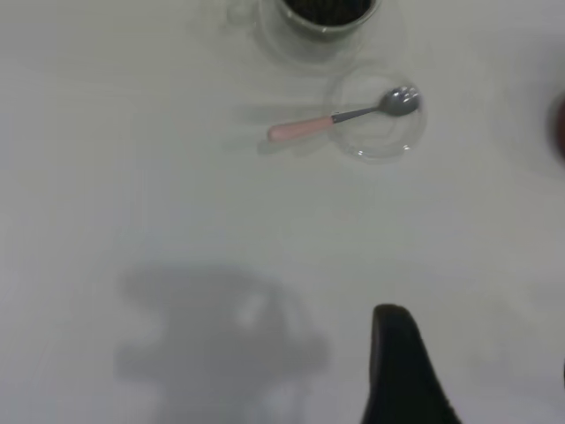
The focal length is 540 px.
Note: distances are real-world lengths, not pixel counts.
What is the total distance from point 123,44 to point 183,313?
23.6cm

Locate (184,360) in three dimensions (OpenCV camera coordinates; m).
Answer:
(-0.083, 0.114, 0.435)

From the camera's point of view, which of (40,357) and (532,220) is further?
(532,220)

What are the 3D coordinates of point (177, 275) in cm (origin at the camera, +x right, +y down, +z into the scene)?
(-9.1, 4.7, 44.4)

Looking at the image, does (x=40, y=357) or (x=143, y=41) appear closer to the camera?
(x=40, y=357)

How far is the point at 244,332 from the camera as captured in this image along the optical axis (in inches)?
17.43

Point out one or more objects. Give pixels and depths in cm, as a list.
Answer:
- lid [378,129]: 48.0 cm

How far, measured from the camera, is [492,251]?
47.4 cm

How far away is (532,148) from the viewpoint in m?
0.49

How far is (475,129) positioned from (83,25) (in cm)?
35.5

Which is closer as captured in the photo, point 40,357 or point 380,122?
point 40,357

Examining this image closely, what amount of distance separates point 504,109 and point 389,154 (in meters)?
0.12

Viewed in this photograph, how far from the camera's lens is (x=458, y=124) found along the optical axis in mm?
489

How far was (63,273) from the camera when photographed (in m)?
0.43

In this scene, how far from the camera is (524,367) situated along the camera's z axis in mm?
463

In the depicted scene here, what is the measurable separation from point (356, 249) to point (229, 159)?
0.13m

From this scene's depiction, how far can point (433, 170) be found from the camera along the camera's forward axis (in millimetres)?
479

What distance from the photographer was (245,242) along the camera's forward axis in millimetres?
454
